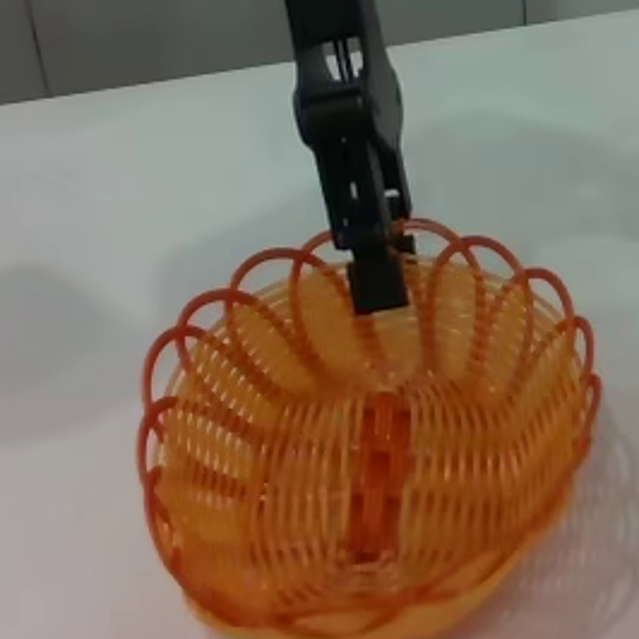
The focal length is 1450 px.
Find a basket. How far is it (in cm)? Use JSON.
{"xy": [349, 474], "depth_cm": 46.7}
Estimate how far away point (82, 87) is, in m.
2.103
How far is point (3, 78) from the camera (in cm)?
207.8
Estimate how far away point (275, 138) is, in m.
0.707
